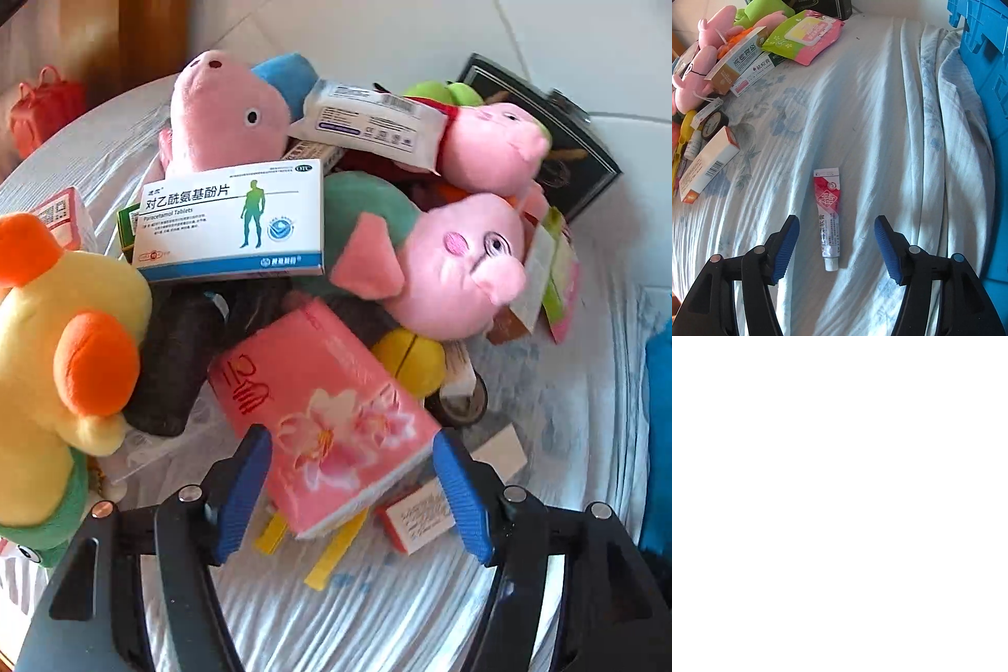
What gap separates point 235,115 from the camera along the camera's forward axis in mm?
141

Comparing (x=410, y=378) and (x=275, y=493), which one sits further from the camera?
(x=410, y=378)

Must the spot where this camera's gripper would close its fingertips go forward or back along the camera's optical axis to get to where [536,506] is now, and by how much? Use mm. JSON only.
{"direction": "back", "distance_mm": 68}

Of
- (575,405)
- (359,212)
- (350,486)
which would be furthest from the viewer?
(575,405)

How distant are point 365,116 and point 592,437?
0.402m

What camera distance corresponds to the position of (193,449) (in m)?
0.185

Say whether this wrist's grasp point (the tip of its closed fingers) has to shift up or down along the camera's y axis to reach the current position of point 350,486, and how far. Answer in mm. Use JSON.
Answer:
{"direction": "down", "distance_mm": 30}

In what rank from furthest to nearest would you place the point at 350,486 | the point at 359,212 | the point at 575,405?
the point at 575,405
the point at 359,212
the point at 350,486

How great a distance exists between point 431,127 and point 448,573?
13.22 inches

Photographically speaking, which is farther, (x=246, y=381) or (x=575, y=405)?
(x=575, y=405)

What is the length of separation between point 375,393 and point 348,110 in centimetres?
18.2

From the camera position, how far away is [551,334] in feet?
1.021

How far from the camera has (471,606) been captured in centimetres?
17.1

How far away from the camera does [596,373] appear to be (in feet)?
1.045

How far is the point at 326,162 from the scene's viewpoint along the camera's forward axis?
0.187 metres

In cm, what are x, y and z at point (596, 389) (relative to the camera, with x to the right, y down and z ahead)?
(33.7, 6.6, 30.6)

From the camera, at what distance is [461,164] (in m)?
0.214

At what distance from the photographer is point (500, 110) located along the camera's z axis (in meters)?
0.205

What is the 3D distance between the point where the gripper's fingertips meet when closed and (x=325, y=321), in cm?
6.2

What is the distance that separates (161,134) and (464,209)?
11.21 inches

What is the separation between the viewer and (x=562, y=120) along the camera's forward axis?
10.91 inches

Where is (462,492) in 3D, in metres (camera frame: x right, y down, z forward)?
(0.036, 0.044, 0.078)

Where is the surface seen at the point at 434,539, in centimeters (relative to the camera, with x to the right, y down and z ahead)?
(7.2, 15.0, 19.2)

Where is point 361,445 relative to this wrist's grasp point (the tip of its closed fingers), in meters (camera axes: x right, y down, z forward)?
(0.008, 0.012, 0.014)

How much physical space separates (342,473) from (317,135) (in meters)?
0.203

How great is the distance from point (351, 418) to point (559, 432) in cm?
26.0

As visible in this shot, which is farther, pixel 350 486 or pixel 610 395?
pixel 610 395
